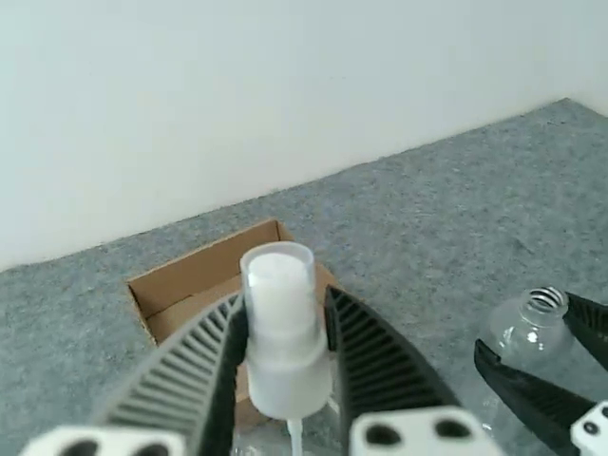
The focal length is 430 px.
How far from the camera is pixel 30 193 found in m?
0.487

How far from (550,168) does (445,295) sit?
10.95 inches

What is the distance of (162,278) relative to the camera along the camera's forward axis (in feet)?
1.431

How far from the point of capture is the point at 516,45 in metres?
0.627

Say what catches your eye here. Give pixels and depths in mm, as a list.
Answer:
- cardboard box (191, 286): 453 mm

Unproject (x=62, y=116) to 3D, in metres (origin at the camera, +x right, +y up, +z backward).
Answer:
(-0.246, 0.118, -0.439)

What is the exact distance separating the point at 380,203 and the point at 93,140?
13.33 inches

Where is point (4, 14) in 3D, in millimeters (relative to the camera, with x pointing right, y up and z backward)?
(-260, 190, -369)

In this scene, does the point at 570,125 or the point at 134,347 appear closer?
the point at 134,347

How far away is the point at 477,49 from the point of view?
607mm

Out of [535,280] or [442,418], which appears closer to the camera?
[442,418]

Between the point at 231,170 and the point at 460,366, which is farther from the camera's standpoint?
the point at 231,170

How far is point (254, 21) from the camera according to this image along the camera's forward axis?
1.507 ft

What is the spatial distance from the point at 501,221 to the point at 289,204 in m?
0.253

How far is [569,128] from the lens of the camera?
63.3 centimetres

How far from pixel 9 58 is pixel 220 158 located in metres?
0.242

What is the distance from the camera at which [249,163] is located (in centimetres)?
58.4

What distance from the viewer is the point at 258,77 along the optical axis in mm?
510
